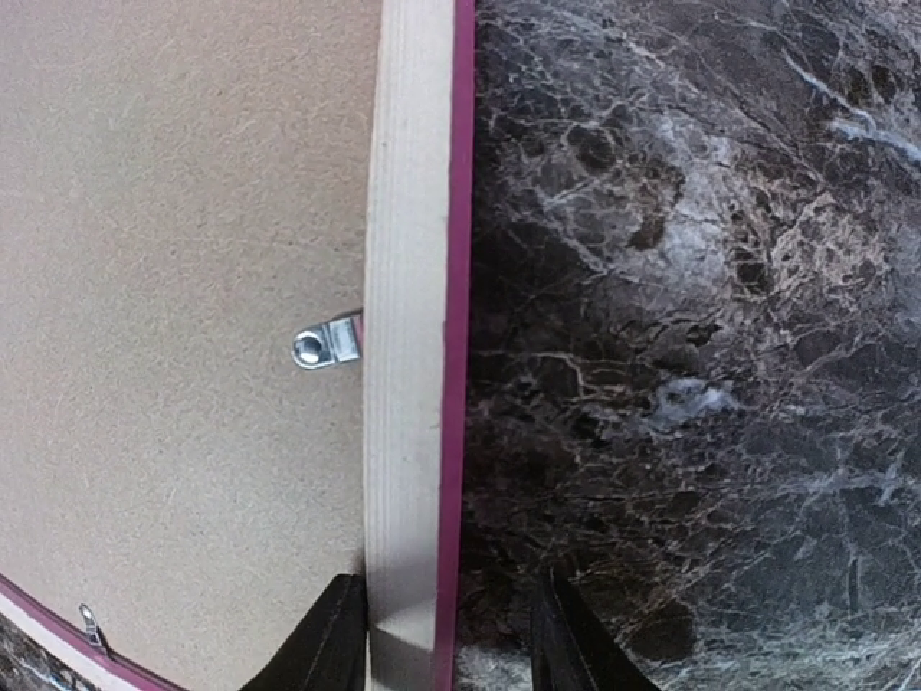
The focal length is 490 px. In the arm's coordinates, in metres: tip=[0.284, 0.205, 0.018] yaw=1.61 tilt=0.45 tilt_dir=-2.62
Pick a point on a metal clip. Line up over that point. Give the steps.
Metal clip: pixel (327, 344)
Spot straight below the gripper: (449, 596)
Gap right in the picture ≈ -0.024 m
Gap up in the picture ≈ 0.053 m
Picture right, in the arm's axes = (cos(yaw), sin(yaw)) = (cos(1.61), sin(1.61)) = (-0.039, 0.999)
Picture up, in the arm's axes = (-sin(yaw), cos(yaw)) = (-0.999, -0.039)
Move = gap right · picture right + gap up · picture up = -0.024 · (-0.039, 0.999) + 0.053 · (-0.999, -0.039) = (-0.052, -0.026) m
Target = tip + move = (0.284, 0.205) + (-0.052, -0.026) = (0.232, 0.179) m
Distance to move = √((-0.052)² + (-0.026)²) = 0.058 m
Lined up to begin with (within 0.02 m)? 0.058 ≥ 0.02, so no
